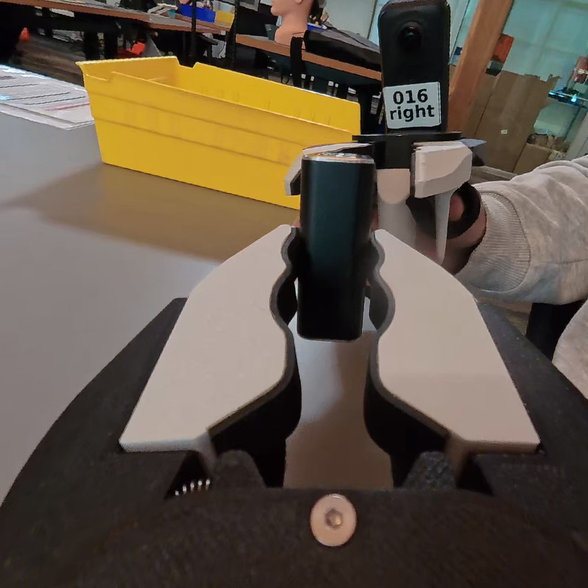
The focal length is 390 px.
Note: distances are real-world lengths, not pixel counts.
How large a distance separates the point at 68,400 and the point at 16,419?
0.066 feet

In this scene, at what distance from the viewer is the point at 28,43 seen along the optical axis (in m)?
4.574

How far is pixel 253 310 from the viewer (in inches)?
3.64

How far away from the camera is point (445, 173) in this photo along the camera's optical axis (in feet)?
0.491

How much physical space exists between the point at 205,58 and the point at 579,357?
3.851 metres

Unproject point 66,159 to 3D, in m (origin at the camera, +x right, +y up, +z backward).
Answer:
(-0.245, 0.153, -0.445)

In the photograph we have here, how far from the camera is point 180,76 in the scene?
55.7 centimetres

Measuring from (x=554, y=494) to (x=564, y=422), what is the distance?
0.044 ft

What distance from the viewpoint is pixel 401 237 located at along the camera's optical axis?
0.218m

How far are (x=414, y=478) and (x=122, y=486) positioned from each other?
0.043 meters

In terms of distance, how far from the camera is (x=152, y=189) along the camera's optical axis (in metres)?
0.421

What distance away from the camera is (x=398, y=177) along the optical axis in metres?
0.219

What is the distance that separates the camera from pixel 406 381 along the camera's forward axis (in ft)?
0.239

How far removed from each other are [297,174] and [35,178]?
1.140 feet

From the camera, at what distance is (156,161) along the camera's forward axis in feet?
1.430

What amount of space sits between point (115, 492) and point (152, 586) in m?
0.017

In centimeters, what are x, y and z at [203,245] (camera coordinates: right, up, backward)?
(-7.6, 4.6, -34.8)

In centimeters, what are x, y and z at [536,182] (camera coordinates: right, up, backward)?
(22.2, 10.4, -31.8)
